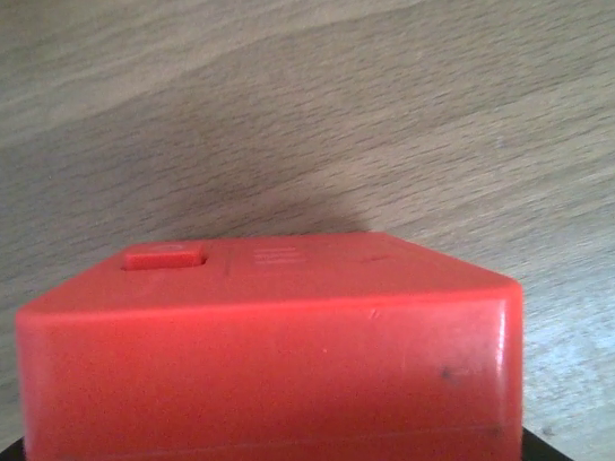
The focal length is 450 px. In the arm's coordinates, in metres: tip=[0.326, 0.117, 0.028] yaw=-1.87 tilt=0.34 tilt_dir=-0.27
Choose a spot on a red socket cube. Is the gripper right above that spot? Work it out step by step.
Red socket cube: pixel (321, 372)
Going straight down, the gripper lands at: (280, 373)
Offset right in the picture ≈ 0.005 m
Offset up in the picture ≈ 0.025 m
Picture right, in the arm's axes = (cos(yaw), sin(yaw)) = (cos(-1.87), sin(-1.87)) = (-0.295, -0.956)
Picture up, in the arm's axes = (-sin(yaw), cos(yaw)) = (0.956, -0.295)
Move = offset right × picture right + offset up × picture up = 0.005 × (-0.295, -0.956) + 0.025 × (0.956, -0.295) = (0.022, -0.012) m
Target = tip + move = (0.326, 0.117) + (0.022, -0.012) = (0.348, 0.105) m
Distance to move = √(0.022² + (-0.012)²) = 0.025 m
Lined up (within 0.02 m)? 0.025 ≥ 0.02, so no
